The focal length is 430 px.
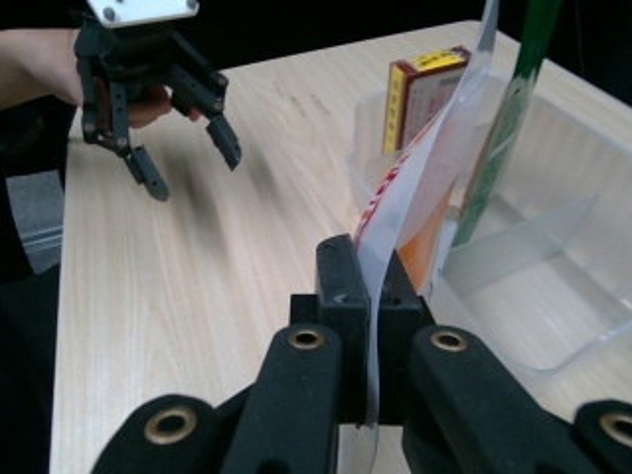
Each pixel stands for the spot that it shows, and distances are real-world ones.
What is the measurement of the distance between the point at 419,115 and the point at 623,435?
0.304m

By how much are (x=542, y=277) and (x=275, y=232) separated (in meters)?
0.214

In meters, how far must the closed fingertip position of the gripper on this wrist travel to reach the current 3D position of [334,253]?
0.012

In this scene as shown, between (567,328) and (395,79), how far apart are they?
21.3 centimetres

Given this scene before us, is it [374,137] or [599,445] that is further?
[374,137]

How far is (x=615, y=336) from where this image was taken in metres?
0.198

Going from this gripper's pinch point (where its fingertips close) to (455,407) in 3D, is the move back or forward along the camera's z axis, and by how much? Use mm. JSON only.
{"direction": "back", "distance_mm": 57}

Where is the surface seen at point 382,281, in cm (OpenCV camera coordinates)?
(1.3, 0.9, 8.5)

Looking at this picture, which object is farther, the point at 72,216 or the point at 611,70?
the point at 611,70

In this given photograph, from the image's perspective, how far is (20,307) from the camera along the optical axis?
41.1cm

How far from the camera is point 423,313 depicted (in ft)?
0.266

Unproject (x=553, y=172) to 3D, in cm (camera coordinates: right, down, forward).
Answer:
(18.5, -5.0, 33.5)

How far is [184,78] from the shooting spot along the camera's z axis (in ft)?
1.072

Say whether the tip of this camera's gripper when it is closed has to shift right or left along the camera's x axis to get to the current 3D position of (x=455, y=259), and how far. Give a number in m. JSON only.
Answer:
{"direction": "right", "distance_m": 0.084}

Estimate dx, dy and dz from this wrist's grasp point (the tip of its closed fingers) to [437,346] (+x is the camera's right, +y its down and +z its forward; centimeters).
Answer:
(1.2, 1.1, -4.4)

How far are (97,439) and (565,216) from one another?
1.127ft

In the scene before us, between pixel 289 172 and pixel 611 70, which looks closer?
pixel 289 172

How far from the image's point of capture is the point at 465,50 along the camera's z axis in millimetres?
319

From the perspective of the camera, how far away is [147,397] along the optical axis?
27.4 cm

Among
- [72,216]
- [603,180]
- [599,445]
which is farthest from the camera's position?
[72,216]

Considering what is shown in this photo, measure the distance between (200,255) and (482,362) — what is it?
0.317 metres

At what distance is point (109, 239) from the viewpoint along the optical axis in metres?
0.373

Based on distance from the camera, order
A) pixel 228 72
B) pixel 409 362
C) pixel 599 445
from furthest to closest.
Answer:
1. pixel 228 72
2. pixel 409 362
3. pixel 599 445

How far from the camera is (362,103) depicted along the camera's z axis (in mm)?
346

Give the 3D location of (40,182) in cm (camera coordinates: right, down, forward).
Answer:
(-94.9, -18.7, 145.7)

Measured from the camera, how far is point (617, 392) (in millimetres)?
266

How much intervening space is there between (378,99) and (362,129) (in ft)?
0.088
